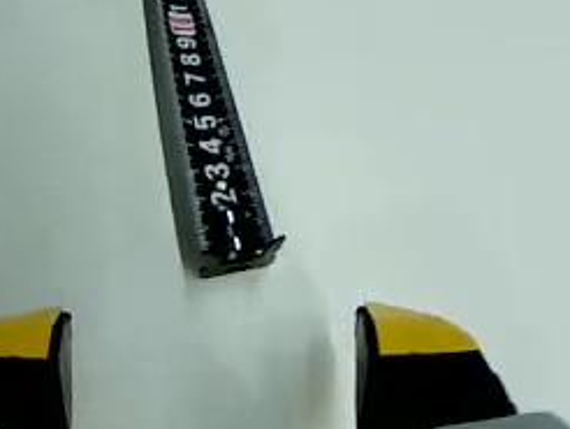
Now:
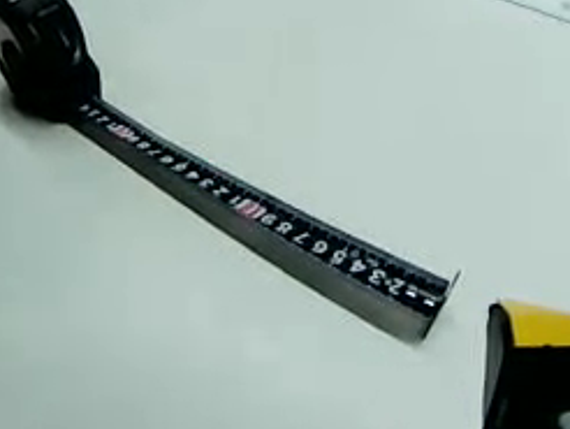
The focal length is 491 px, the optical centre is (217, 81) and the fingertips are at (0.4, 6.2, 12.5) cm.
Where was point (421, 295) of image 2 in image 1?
[234, 228]
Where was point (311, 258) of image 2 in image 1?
[178, 103]
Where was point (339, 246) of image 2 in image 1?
[216, 113]
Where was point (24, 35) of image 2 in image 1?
out of view
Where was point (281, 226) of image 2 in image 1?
[188, 56]
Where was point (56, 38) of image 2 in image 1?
out of view
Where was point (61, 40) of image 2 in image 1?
out of view
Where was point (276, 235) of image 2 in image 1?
[172, 61]
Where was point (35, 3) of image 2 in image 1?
out of view
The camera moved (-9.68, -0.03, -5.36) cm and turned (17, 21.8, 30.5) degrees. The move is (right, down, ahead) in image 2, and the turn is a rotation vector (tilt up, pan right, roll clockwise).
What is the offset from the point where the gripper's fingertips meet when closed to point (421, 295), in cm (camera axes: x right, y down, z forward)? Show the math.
Same point in image 1: (234, 228)
Lens distortion: too large to triangulate
Depth: about 17.9 cm
Right of the camera: about 8.5 cm
Down from the camera: about 9.0 cm
From the fingertips = (right, down, depth) - fingertips = (8.5, 9.0, 17.9) - (0.4, 6.2, 12.5) = (8.1, 2.8, 5.4) cm
Between the fingers? no
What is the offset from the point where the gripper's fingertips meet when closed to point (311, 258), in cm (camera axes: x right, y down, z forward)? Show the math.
Same point in image 1: (178, 103)
Lens distortion: noticeable, but triangulation still works here
Without the rotation = (178, 103) rotated by (-17, -21.8, -30.5) degrees = (36, 336)
Shift in x = 36 - 311 = -275 px
Pixels from centre = 36 - 217 = -181 px
Depth = (focal length * move right - pixels from centre * move ahead) / shift = (491 * (-9.68) - (-181) * (-5.36)) / (-275) = (-4752.88 - 970.16) / (-275) = -5723.04 / (-275) = 20.8 cm
Right of the camera: about 4.2 cm
Down from the camera: about 8.0 cm
From the fingertips = (right, down, depth) - fingertips = (4.2, 8.0, 20.8) - (0.4, 6.2, 12.5) = (3.8, 1.8, 8.3) cm
Between the fingers? no
